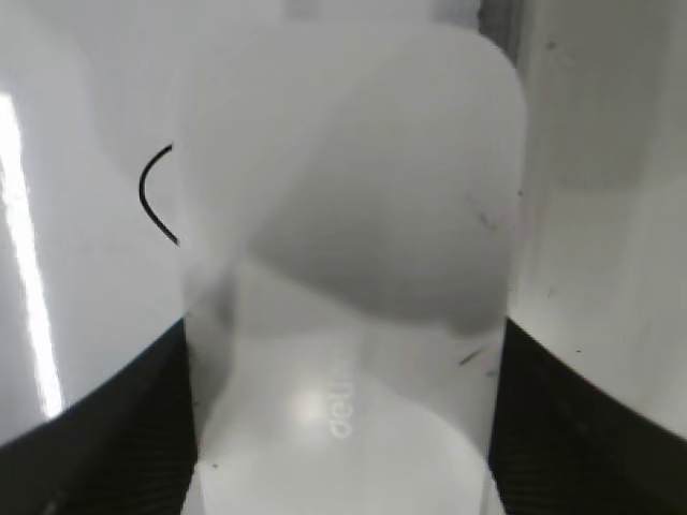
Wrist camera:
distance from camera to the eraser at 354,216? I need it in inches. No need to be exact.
4
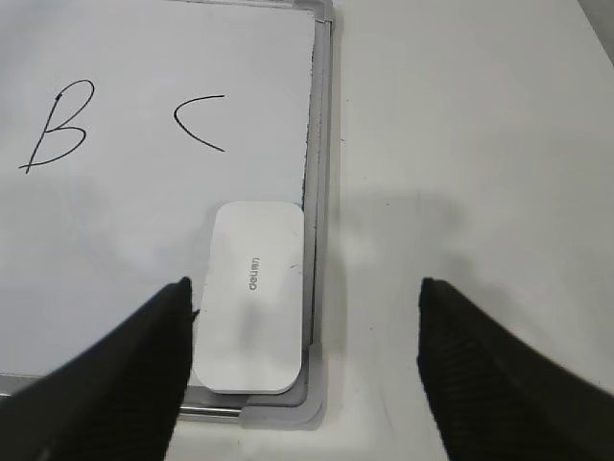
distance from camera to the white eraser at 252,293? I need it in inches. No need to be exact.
11
